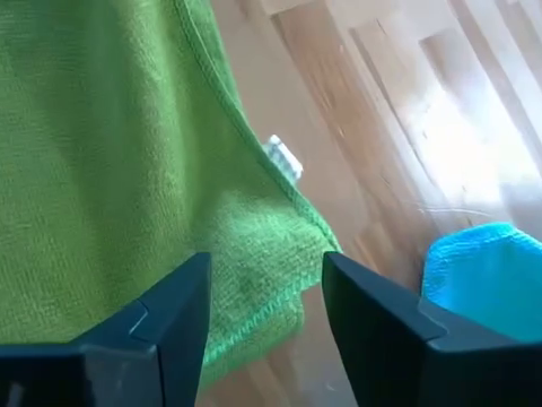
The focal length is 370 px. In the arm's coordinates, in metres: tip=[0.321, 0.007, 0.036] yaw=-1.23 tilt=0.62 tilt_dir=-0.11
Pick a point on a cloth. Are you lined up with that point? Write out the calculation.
Cloth: pixel (73, 169)
Spot straight below the gripper: (232, 269)
Offset right in the image ≈ -0.062 m
Offset up in the image ≈ 0.037 m
Image right, in the arm's axes = (cos(yaw), sin(yaw)) = (cos(-1.23), sin(-1.23)) = (0.334, -0.942)
Image up, in the arm's axes = (-sin(yaw), cos(yaw)) = (0.942, 0.334)
Move = offset right × image right + offset up × image up = -0.062 × (0.334, -0.942) + 0.037 × (0.942, 0.334) = (0.014, 0.071) m
New position = tip + move = (0.321, 0.007) + (0.014, 0.071) = (0.335, 0.078) m
Length of the move = √(0.014² + 0.071²) = 0.072 m
Lined up (within 0.02 m)? 0.072 ≥ 0.02, so no
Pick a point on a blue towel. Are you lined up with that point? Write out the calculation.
Blue towel: pixel (499, 278)
Spot straight below the gripper: (232, 269)
Offset right in the image ≈ 0.136 m
Offset up in the image ≈ -0.004 m
Image right, in the arm's axes = (cos(yaw), sin(yaw)) = (cos(-1.23), sin(-1.23)) = (0.334, -0.942)
Image up, in the arm's axes = (-sin(yaw), cos(yaw)) = (0.942, 0.334)
Move = offset right × image right + offset up × image up = 0.136 × (0.334, -0.942) + (-0.004) × (0.942, 0.334) = (0.042, -0.129) m
New position = tip + move = (0.321, 0.007) + (0.042, -0.129) = (0.363, -0.122) m
Length of the move = √(0.042² + (-0.129)²) = 0.136 m
Lined up (within 0.02 m)? 0.136 ≥ 0.02, so no
